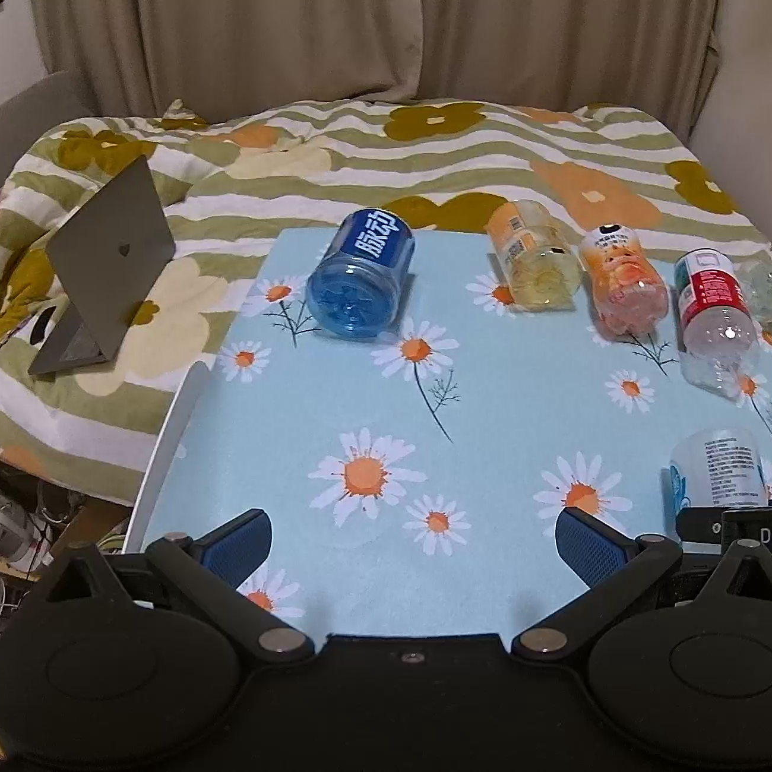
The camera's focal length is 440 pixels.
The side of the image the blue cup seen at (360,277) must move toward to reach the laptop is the left.
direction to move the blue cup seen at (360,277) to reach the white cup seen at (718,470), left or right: right
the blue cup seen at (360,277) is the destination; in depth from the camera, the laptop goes closer
